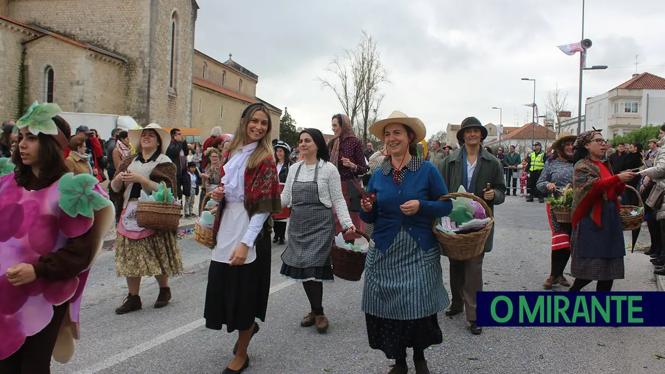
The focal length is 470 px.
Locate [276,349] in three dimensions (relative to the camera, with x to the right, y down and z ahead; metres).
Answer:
(-0.47, 1.38, 4.01)

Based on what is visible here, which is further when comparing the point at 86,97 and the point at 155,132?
the point at 86,97

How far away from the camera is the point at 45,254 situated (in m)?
2.35

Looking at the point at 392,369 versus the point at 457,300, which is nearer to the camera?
the point at 392,369

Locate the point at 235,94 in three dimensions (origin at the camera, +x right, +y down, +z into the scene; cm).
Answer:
(-969, -920, 4723)

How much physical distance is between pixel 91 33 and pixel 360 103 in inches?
762

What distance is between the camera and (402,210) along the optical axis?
3192mm

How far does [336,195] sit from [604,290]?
9.67ft

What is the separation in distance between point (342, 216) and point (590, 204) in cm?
255

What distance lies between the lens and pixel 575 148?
5117 mm

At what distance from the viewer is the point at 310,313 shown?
4651 millimetres

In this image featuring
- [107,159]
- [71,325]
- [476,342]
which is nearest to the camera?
[71,325]

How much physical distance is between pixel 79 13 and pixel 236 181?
105 feet

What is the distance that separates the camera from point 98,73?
1079 inches

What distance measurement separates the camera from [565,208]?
18.3 ft

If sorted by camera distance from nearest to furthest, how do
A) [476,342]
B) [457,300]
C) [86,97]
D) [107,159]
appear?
1. [476,342]
2. [457,300]
3. [107,159]
4. [86,97]

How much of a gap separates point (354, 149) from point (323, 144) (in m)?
1.94

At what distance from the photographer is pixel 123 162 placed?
5.02 m

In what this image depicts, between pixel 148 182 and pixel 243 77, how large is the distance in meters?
53.0

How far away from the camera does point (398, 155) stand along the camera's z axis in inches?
137

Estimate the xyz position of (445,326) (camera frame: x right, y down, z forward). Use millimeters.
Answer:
(1100, 1361, 4609)

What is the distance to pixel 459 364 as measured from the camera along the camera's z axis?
147 inches
